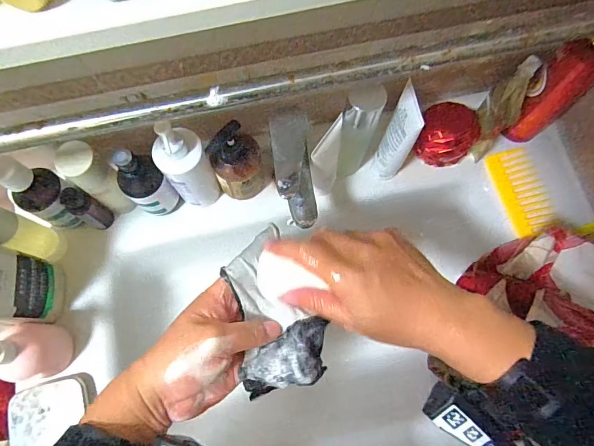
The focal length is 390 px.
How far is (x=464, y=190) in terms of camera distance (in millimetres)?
598

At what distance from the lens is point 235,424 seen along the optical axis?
519 mm

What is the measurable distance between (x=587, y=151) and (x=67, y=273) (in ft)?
2.439

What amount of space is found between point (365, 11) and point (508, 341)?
337 mm

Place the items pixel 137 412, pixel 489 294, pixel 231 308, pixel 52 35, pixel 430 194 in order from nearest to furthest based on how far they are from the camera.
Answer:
pixel 52 35 → pixel 137 412 → pixel 231 308 → pixel 489 294 → pixel 430 194

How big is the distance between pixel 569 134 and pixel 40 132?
0.658 metres

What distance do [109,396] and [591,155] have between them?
645mm

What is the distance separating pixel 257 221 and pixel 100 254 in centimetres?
24.8

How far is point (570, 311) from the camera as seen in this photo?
447mm

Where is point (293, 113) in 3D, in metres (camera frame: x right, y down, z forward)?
(-0.005, -0.123, 0.438)

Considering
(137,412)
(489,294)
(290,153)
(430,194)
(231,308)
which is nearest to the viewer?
(137,412)

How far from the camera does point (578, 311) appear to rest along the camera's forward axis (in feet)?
1.450

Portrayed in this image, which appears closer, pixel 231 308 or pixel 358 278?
pixel 358 278

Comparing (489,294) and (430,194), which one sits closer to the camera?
(489,294)

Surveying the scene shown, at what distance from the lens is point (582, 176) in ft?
1.857

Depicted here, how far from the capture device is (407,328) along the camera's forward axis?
0.289 metres

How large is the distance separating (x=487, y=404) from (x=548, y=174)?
0.446m

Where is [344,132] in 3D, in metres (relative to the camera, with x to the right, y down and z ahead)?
(0.056, -0.107, 0.462)

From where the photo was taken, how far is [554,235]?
456 millimetres

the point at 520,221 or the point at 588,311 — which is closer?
the point at 588,311

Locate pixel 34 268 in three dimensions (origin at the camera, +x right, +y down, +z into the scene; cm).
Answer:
(-32.2, 5.6, 46.0)

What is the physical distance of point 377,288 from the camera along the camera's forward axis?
0.287m

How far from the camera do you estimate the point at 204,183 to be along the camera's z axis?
504 millimetres
